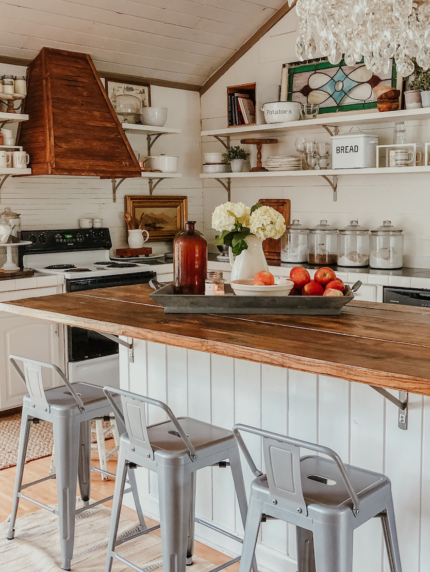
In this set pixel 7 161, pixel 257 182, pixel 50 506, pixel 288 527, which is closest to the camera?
pixel 288 527

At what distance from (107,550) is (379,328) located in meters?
1.31

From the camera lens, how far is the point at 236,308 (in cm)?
235

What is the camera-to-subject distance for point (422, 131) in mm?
4488

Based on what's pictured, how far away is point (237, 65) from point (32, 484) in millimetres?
4044

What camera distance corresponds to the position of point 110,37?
15.9 ft

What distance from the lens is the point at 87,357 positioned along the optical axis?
14.9 feet

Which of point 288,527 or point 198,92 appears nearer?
point 288,527

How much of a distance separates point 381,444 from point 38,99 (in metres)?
3.50

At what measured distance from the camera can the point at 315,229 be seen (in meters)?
4.95

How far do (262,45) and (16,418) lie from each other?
3.45 m

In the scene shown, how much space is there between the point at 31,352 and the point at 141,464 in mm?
2451

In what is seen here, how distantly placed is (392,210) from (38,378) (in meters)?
3.04

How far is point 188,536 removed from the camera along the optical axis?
2500mm

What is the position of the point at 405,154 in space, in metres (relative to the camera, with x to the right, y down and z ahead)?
(1.25, -0.86, 4.34)

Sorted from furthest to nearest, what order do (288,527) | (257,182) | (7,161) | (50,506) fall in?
(257,182) > (7,161) > (50,506) > (288,527)

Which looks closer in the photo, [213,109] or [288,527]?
[288,527]

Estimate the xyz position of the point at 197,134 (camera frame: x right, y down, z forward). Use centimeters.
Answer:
(-15, -136, 597)

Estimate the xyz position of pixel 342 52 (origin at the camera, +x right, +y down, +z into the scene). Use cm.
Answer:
(49, -90, 254)

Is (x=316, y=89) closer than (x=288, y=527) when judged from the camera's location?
No

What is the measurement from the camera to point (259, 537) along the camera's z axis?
8.20 feet

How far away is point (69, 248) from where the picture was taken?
16.3 feet

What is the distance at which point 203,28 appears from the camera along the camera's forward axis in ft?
16.9
